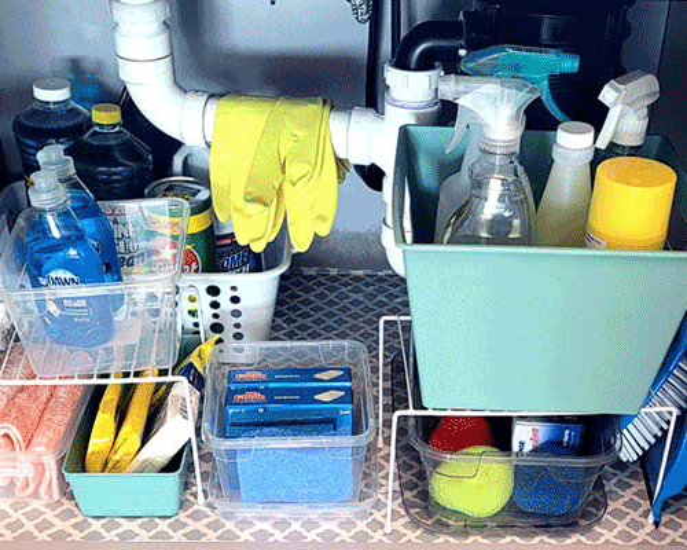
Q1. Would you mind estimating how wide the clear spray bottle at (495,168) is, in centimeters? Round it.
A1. 8cm

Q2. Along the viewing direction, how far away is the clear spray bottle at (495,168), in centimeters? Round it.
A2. 156cm

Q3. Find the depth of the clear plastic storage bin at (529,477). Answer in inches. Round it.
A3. 67in

